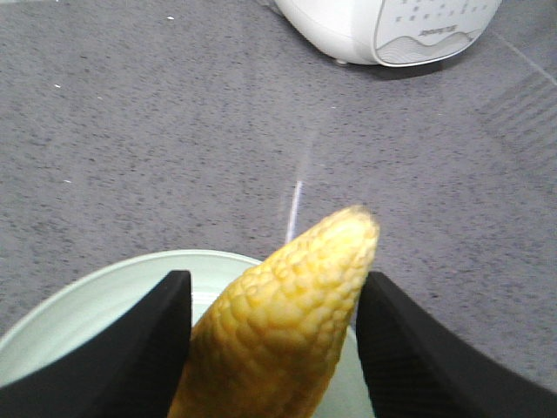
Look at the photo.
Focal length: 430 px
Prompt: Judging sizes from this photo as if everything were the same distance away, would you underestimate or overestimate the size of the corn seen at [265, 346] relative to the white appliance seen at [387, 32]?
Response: Overestimate.

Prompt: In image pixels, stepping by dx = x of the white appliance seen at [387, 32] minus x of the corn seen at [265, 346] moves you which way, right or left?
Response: Right.

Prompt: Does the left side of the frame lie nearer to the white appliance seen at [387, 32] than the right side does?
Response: No.

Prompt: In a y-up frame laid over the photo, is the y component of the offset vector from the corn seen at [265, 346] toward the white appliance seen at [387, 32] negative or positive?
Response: Positive.

